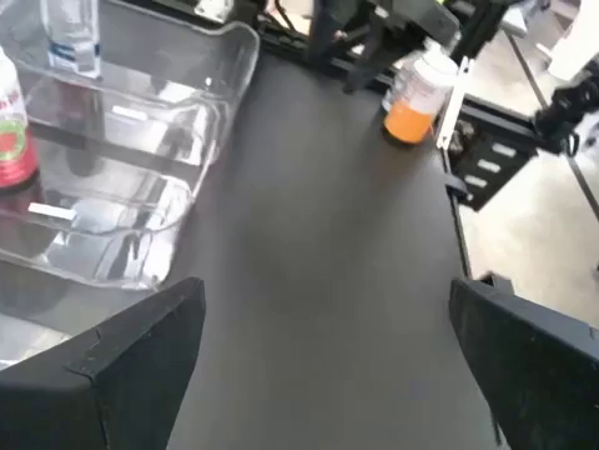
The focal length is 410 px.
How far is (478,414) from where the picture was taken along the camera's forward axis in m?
0.39

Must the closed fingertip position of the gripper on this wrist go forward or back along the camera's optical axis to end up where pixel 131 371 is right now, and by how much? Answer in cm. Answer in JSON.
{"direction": "back", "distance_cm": 4.2}

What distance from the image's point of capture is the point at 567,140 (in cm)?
78.7

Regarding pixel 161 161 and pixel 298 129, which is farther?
pixel 298 129

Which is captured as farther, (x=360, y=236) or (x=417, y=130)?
(x=417, y=130)

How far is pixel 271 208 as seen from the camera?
47.4 cm

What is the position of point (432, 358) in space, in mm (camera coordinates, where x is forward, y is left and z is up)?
(412, -135, -136)

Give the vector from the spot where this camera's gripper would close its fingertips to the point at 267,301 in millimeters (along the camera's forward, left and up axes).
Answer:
(286, 40, -55)

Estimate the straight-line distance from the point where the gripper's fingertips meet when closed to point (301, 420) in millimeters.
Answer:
267

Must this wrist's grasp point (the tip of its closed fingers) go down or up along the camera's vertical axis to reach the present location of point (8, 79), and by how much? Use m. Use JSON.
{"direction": "up", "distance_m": 0.137}

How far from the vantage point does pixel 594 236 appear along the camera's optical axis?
2.25 m

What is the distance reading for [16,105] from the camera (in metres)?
0.34

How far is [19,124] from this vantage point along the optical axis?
0.34 metres

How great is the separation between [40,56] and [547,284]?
81.46 inches

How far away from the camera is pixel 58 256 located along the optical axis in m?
0.36

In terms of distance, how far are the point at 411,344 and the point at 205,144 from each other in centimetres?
33.3

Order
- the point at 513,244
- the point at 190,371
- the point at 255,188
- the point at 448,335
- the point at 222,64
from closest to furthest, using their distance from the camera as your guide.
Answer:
the point at 190,371 < the point at 448,335 < the point at 255,188 < the point at 222,64 < the point at 513,244

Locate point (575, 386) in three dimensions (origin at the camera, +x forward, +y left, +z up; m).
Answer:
(0.067, -0.046, -0.027)

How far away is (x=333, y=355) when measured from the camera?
0.38 metres

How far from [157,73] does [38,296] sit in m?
0.36

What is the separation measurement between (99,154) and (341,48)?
45.8cm

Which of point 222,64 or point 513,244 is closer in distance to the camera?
point 222,64

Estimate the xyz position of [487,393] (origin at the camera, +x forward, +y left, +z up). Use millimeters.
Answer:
(91, -43, -38)

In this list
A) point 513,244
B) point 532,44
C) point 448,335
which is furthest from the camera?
point 532,44

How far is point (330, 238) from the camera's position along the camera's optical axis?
1.549 ft

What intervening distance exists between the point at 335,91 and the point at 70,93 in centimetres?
39.3

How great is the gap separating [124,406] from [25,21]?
555 millimetres
